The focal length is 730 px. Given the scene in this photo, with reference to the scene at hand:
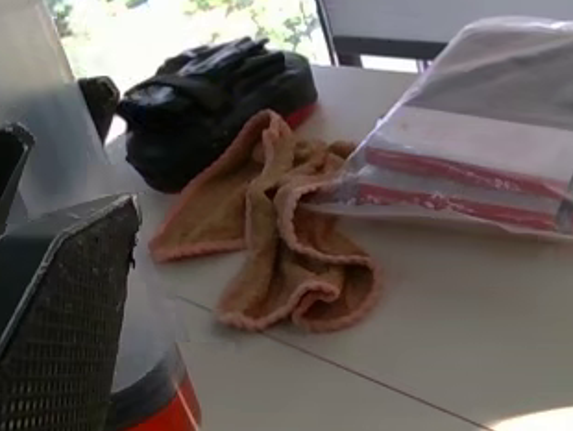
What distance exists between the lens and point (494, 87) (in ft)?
1.99

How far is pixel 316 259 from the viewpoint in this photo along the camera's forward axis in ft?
1.82

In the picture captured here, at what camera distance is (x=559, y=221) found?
49.5 centimetres

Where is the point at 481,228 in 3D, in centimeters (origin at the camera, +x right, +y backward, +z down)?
(14.6, -54.7, 0.9)

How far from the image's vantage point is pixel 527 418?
40.8 cm

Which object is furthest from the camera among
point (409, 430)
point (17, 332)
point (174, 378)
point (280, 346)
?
point (280, 346)

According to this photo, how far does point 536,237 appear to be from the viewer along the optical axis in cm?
53.3

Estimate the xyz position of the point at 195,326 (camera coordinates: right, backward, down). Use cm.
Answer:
(-6.9, -55.7, 8.4)

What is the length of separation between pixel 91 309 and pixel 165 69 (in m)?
0.77

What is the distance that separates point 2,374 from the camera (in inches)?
2.50

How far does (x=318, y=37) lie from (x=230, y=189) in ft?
2.07

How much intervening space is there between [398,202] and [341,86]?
32.7 centimetres

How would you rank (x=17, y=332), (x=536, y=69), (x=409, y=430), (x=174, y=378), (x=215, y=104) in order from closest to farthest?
(x=17, y=332), (x=174, y=378), (x=409, y=430), (x=536, y=69), (x=215, y=104)

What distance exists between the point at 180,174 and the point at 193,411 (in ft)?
1.78

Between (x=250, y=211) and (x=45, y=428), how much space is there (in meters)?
0.56

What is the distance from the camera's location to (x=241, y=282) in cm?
56.8

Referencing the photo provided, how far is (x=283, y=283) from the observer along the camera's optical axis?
0.56m

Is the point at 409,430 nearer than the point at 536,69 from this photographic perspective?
Yes

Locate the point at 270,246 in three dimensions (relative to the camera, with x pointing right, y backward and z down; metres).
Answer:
(-0.012, -0.587, 0.025)

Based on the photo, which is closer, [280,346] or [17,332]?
[17,332]

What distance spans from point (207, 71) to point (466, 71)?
264 millimetres

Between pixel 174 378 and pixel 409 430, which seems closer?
pixel 174 378

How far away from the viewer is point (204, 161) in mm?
723
